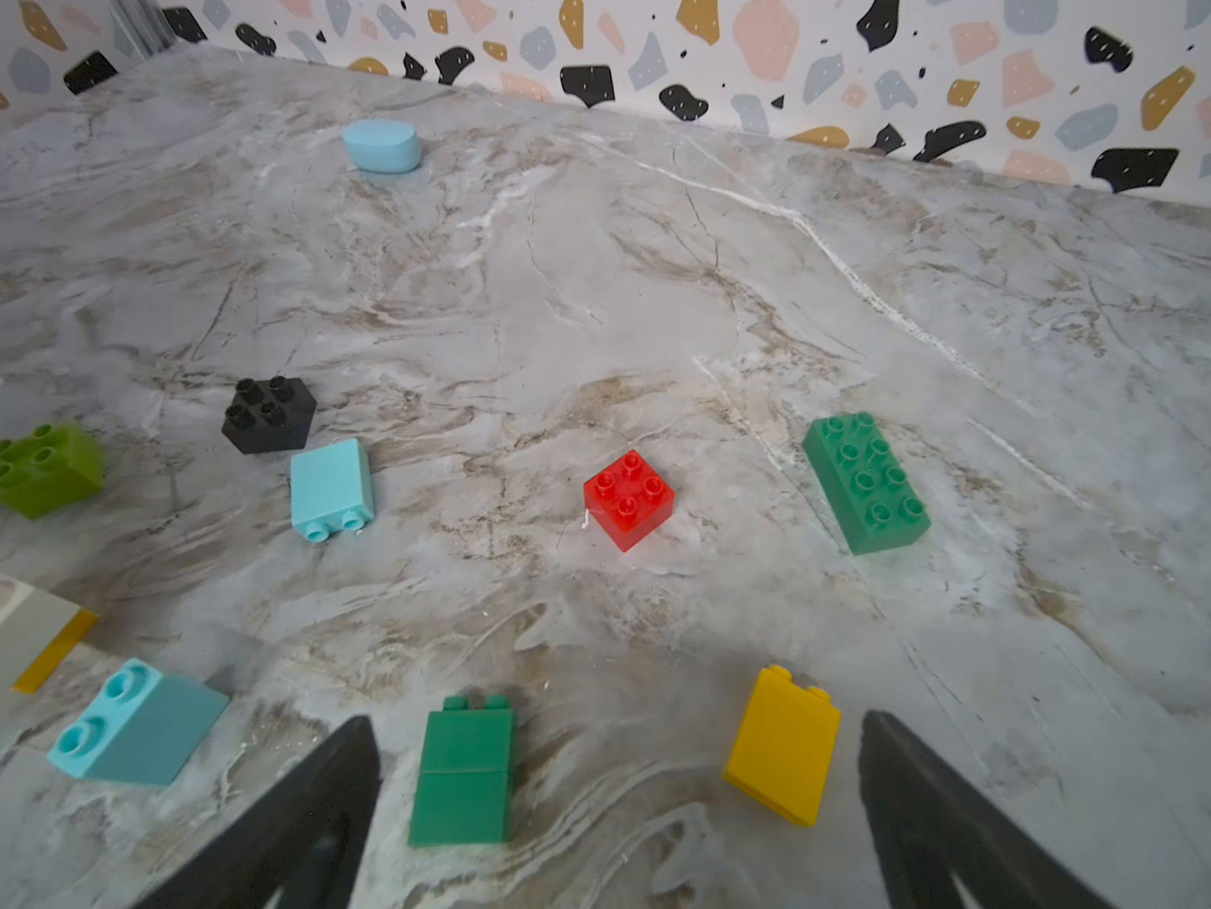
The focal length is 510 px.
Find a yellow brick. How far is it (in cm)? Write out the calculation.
Position in the image: (781, 755)
Edges: (741, 727), (830, 760)
Size in pixels = √((830 - 741)² + (760 - 727)²) = 95 px
True size ≈ 3.3 cm
Depth = focal length · true size / size in pixels = 510 · 3.3 / 95 = 17.7 cm
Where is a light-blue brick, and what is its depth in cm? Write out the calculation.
Position in the image: (135, 736)
Edges: (95, 698), (185, 762)
Size in pixels = √((185 - 95)² + (762 - 698)²) = 110 px
True size ≈ 3.9 cm
Depth = focal length · true size / size in pixels = 510 · 3.9 / 110 = 18.1 cm
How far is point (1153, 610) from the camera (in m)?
0.231
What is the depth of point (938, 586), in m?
0.236
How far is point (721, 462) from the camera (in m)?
0.272
